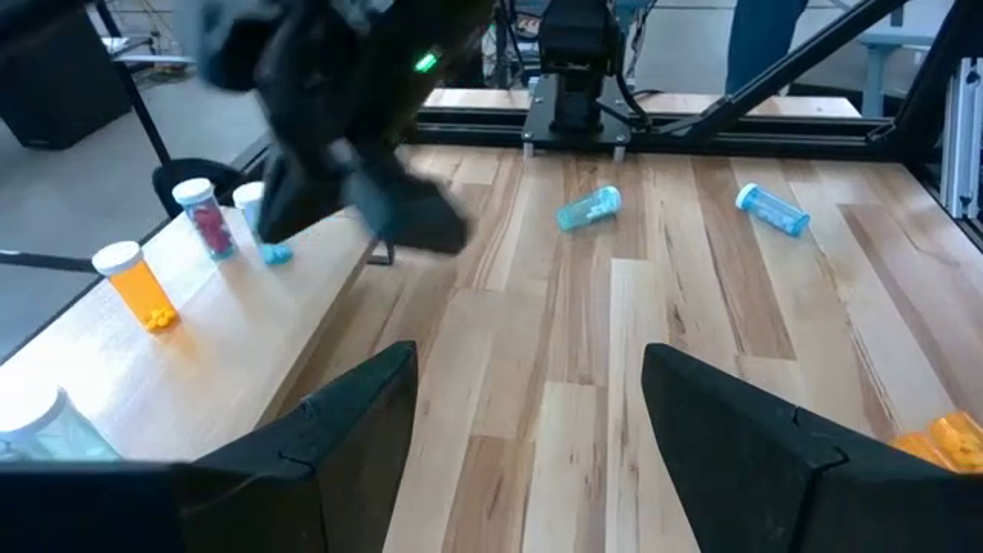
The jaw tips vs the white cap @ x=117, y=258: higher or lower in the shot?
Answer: In the shot, the jaw tips appear lower than the white cap @ x=117, y=258.
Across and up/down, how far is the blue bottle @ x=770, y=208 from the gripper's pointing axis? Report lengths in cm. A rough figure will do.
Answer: Shift 25 cm right and 4 cm down.
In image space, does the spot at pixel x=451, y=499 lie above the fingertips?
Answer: No.
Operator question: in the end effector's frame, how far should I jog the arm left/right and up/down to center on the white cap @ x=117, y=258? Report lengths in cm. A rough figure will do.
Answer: Shift 25 cm left and 4 cm down.
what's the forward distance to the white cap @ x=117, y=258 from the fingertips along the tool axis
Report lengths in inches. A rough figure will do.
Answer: About 8 in.
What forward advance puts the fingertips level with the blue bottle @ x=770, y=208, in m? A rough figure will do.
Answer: The blue bottle @ x=770, y=208 is 0.37 m ahead.
